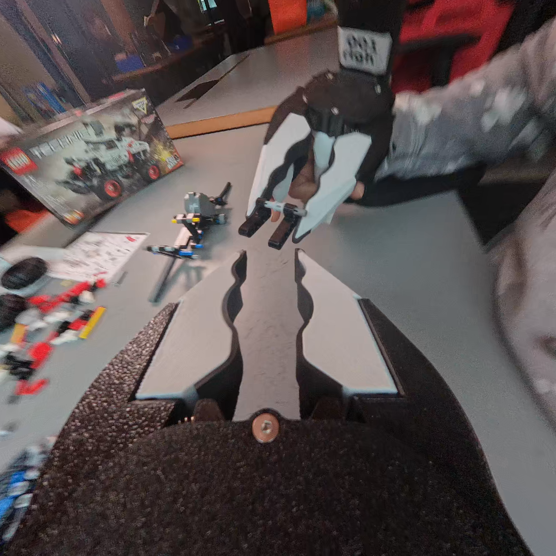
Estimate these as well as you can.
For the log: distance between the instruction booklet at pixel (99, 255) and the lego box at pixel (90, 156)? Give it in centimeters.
19.6 cm
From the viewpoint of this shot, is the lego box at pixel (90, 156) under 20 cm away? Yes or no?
No
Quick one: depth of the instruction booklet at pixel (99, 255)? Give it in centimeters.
36.5 cm
